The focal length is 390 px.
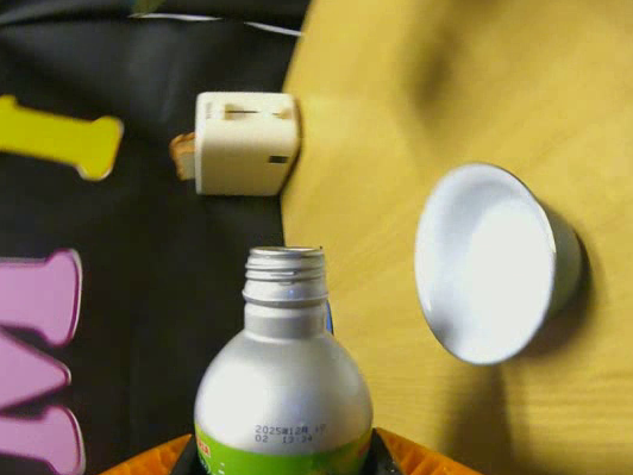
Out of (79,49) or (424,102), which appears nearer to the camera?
(424,102)

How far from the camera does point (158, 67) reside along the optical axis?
0.565 metres

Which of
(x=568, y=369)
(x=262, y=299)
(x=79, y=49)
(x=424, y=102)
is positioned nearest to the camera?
(x=262, y=299)

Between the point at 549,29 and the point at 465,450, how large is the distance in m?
0.276

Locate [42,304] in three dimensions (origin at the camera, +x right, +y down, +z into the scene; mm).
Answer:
(-362, 93, 402)

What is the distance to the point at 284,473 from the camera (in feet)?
0.292

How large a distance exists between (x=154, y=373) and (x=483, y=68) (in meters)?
0.512

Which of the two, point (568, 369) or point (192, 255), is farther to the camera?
point (192, 255)

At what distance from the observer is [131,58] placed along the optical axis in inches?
21.37

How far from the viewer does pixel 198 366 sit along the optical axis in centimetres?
47.4

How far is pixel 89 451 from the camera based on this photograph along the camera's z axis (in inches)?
13.69

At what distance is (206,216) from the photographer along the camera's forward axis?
0.582 meters

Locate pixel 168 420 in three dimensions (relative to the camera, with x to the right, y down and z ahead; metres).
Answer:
(-0.192, 0.271, 0.417)

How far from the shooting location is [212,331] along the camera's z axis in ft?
1.660

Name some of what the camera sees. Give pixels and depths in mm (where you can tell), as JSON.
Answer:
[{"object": "water bottle", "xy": [282, 405]}, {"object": "uncovered teacup", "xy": [490, 262]}, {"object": "toaster", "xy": [244, 143], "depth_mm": 515}]

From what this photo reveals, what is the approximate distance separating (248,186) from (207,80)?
236 millimetres

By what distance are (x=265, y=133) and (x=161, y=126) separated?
9.06 inches

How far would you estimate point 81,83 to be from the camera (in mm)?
539
